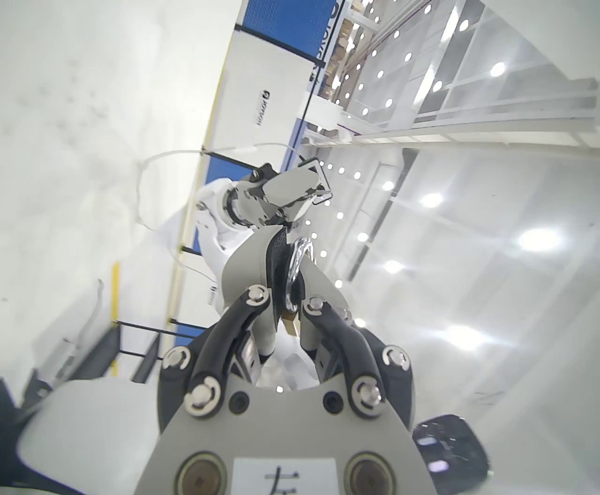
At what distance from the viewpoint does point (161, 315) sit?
3.881 meters

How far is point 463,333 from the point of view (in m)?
5.301

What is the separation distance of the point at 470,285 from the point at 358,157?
645.1 centimetres

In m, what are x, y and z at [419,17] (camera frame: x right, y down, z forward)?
(4.276, -7.689, 6.761)

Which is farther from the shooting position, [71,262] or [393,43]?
[393,43]

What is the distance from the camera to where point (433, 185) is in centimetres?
672.5

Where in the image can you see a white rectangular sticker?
[285, 475]

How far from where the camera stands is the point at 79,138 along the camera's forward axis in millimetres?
214

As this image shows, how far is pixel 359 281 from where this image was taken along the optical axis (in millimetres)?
8754

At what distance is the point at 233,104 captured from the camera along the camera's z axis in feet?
8.920

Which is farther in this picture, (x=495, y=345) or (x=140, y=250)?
(x=495, y=345)

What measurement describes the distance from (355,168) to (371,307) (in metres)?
5.737

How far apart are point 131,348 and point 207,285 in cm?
140.7

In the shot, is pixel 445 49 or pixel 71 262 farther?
pixel 445 49

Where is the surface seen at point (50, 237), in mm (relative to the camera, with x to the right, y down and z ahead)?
(-257, -11, 222)

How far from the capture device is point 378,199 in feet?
28.507

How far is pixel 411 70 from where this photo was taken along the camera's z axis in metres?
7.218

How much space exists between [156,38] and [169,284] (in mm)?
4087
